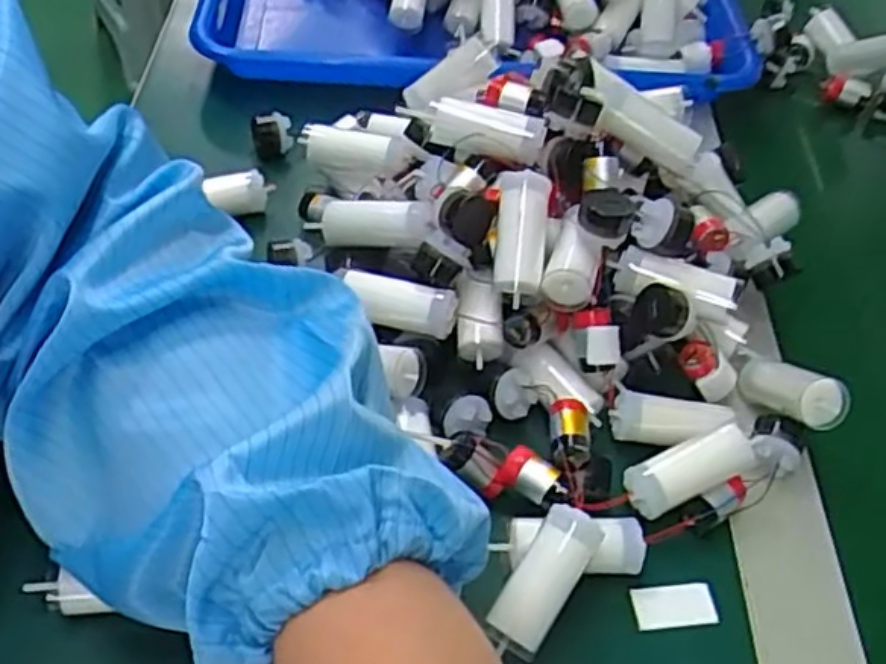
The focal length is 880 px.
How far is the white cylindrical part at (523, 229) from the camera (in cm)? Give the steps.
Edges: (522, 170), (517, 308)
Physical size ≈ 5.7 cm
Apparent size = sqrt((522 - 517)^2 + (308 - 170)^2) = 138 px
Distance = focal length * physical size / apparent size = 880 * 5.7 / 138 = 36.3 cm
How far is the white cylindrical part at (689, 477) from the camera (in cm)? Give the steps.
Edges: (629, 501), (751, 441)
Physical size ≈ 5.3 cm
Apparent size = sqrt((751 - 629)^2 + (501 - 441)^2) = 136 px
Distance = focal length * physical size / apparent size = 880 * 5.3 / 136 = 34.3 cm
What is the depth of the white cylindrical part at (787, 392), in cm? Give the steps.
Edges: (737, 375), (848, 411)
Physical size ≈ 4.9 cm
Apparent size = sqrt((848 - 737)^2 + (411 - 375)^2) = 117 px
Distance = focal length * physical size / apparent size = 880 * 4.9 / 117 = 36.9 cm
